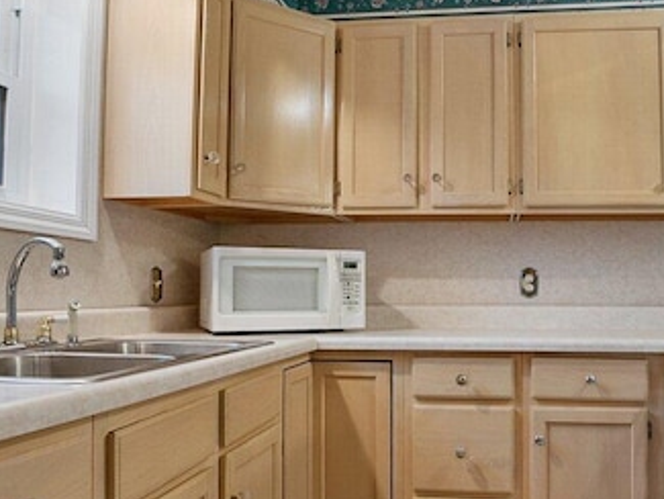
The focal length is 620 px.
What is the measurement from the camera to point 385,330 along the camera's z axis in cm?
252

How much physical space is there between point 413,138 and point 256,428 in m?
1.28

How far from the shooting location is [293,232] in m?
2.80

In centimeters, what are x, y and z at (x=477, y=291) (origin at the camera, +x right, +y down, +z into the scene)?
(62, 18, 257)

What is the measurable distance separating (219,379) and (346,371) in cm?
73

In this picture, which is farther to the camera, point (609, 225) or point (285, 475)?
point (609, 225)

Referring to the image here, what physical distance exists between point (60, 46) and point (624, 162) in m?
1.84

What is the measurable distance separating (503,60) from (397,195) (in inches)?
24.9

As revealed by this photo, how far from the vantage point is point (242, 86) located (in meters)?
2.25

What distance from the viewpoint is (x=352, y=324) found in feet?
7.46

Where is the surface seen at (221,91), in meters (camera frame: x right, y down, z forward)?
(-0.34, -0.51, 2.20)

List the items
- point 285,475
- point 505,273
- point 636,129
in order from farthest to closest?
point 505,273
point 636,129
point 285,475

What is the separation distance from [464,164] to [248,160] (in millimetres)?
775

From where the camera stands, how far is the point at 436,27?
2.38m

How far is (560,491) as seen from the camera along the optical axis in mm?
1814

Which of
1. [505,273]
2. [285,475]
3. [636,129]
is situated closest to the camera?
[285,475]

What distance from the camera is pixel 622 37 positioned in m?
2.19

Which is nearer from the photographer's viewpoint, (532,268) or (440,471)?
(440,471)

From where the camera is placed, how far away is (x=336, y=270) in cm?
226

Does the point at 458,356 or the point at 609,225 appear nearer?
the point at 458,356

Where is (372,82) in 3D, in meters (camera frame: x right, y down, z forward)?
(0.17, -0.62, 2.43)

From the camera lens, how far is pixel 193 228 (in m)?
2.59

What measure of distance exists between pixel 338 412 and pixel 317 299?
1.39ft
